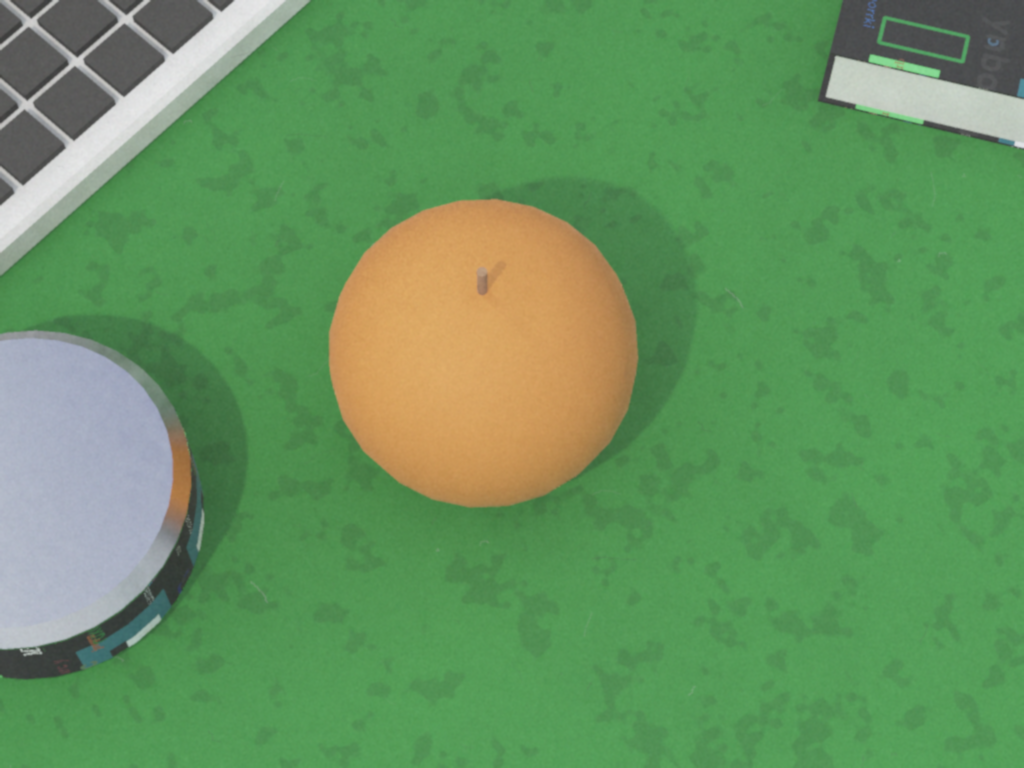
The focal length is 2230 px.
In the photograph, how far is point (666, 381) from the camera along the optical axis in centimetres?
60.4

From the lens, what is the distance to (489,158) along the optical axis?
0.631m

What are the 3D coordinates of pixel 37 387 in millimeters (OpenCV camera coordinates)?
(-120, 1, 564)

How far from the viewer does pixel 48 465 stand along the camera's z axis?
1.823ft

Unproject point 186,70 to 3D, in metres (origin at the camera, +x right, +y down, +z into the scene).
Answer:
(-0.091, -0.088, 0.626)

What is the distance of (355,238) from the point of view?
0.621 meters

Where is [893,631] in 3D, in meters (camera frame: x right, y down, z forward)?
(0.098, 0.064, 0.576)

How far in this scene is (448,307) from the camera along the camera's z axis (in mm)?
533

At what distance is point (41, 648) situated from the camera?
54.3cm

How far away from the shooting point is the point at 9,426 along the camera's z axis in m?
0.560

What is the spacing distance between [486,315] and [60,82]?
163 millimetres

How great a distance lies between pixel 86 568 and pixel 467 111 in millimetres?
179

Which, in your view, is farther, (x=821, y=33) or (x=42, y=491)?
(x=821, y=33)

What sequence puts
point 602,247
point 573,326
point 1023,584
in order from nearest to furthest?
1. point 573,326
2. point 1023,584
3. point 602,247

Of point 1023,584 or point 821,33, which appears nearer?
point 1023,584

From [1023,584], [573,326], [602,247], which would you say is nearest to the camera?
[573,326]

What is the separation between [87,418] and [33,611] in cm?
5.1

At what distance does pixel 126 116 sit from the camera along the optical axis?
0.620m

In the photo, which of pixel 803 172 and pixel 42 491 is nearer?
pixel 42 491

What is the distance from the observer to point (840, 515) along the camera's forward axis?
1.930ft

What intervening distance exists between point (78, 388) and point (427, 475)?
93 millimetres

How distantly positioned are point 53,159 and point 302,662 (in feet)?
0.516

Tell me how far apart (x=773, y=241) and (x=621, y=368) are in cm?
9.2
